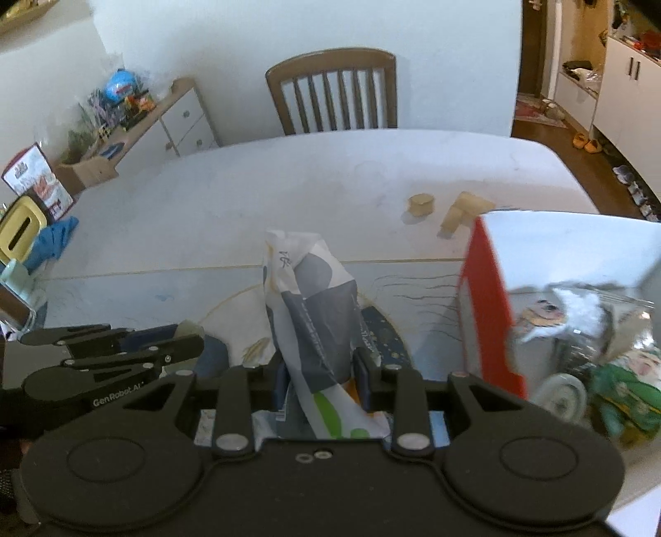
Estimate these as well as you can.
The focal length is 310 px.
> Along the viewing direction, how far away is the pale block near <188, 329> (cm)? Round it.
~22 cm
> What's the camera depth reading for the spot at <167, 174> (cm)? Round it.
~54 cm
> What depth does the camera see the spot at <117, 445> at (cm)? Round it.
~5 cm
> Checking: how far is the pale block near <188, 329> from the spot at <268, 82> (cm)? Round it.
~98 cm
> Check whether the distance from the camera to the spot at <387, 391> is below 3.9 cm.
no
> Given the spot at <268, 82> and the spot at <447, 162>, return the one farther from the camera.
the spot at <268, 82>
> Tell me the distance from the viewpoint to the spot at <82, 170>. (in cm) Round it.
~60 cm
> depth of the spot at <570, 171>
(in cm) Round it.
~140 cm
